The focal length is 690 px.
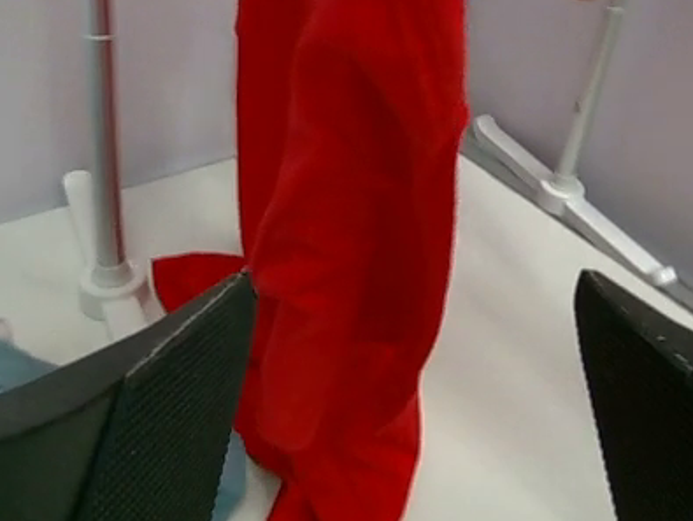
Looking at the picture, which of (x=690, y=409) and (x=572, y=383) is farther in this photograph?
(x=572, y=383)

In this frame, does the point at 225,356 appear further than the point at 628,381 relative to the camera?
Yes

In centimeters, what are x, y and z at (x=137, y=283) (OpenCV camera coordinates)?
(-18.6, 1.9, 64.2)

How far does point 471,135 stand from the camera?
94.9cm

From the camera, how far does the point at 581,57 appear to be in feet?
2.584

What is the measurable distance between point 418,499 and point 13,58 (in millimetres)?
539

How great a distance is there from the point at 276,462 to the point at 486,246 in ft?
1.155

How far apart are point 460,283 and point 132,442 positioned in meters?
0.614

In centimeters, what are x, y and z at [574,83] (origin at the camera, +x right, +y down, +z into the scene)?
(28.2, -21.9, 81.1)

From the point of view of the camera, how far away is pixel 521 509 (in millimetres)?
501

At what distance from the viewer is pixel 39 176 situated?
746 millimetres

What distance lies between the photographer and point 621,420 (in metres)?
0.116

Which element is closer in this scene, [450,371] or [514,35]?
[450,371]

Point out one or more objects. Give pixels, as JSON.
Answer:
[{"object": "t-shirt", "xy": [355, 132]}]

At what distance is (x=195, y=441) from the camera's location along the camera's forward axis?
11.7 centimetres

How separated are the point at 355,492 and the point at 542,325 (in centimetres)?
26.5

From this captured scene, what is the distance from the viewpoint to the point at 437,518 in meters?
0.496

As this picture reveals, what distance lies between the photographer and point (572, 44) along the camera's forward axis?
0.795 m
